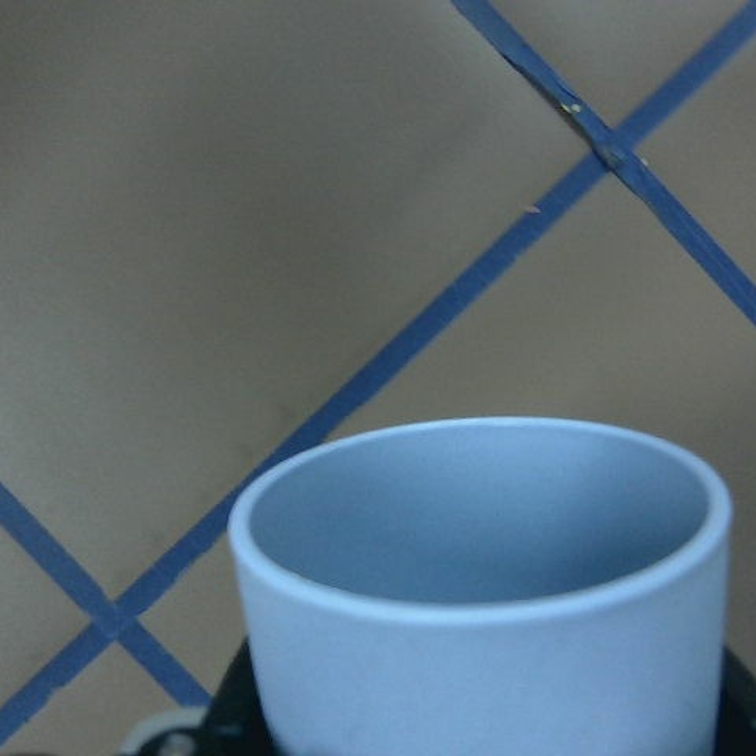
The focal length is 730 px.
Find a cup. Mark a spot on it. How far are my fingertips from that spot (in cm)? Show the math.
Where the fingertips would meet: at (473, 643), depth ~ 16.0 cm
Cup: at (490, 586), depth ~ 15.2 cm
Forward = object depth - fingertip depth = 15.2 - 16.0 = -0.8 cm
Right of the fingertips ~ 0.3 cm
Down from the fingertips ~ -1.5 cm
Distance = sqrt(forward**2 + right**2 + down**2) = sqrt((-0.8)**2 + 0.3**2 + (-1.5)**2) = 1.7 cm
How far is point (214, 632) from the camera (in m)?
0.255
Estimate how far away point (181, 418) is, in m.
0.254
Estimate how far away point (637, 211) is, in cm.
26.0
